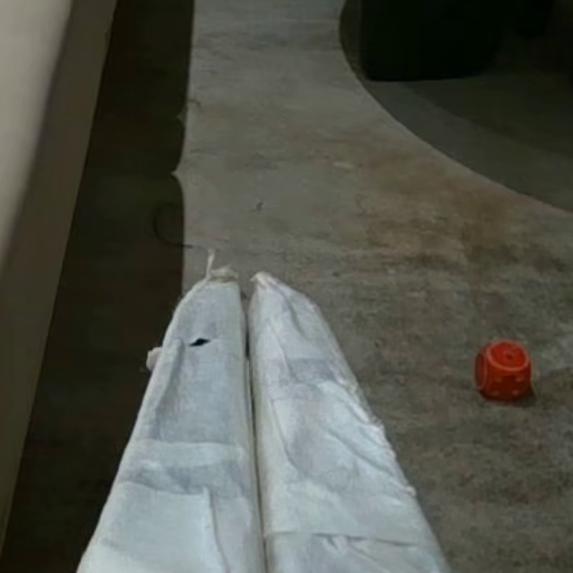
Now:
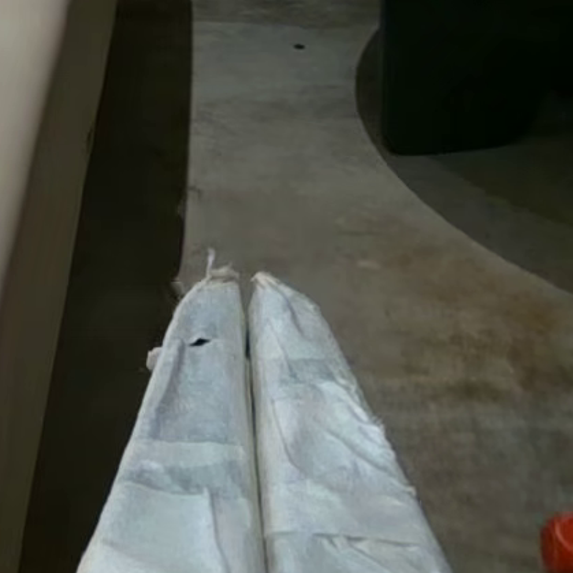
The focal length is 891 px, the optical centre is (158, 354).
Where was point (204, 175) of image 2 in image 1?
[202, 91]
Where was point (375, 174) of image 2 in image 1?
[353, 95]
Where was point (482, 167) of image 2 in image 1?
[447, 93]
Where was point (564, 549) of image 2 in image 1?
[492, 367]
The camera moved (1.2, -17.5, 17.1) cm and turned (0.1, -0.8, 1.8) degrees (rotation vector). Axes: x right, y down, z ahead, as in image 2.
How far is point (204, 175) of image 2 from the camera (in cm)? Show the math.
Same point in image 1: (202, 91)
Lens distortion: small
With the camera's turn undone = (202, 91) rotated by (-0.1, 0.8, -1.8) degrees = (206, 91)
Shift in y = 91 - 175 = -84 px
Pixels from centre = 91 - 354 = -263 px
Depth = (focal length * move down - pixels from centre * move ahead) / shift = (891 * (-17.5) - (-263) * 17.1) / (-84) = (-15592.5 - (-4497.3)) / (-84) = -11095.2 / (-84) = 132.1 cm
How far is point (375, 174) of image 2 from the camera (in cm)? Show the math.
Same point in image 1: (353, 95)
Lens distortion: small
With the camera's turn undone = (353, 95) rotated by (-0.1, 0.8, -1.8) degrees = (358, 90)
Shift in y = 90 - 174 = -84 px
Pixels from centre = 90 - 354 = -264 px
Depth = (focal length * move down - pixels from centre * move ahead) / shift = (891 * (-17.5) - (-264) * 17.1) / (-84) = (-15592.5 - (-4514.4)) / (-84) = -11078.1 / (-84) = 131.9 cm
